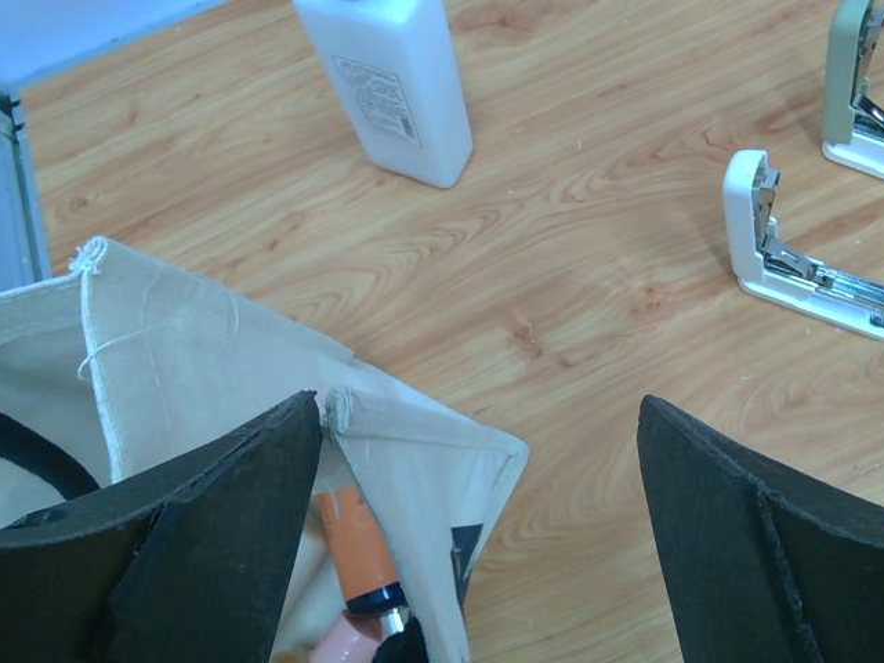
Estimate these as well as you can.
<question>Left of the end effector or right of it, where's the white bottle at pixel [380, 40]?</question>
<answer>left</answer>
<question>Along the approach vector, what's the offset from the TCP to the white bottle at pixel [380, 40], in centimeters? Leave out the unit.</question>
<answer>25</answer>
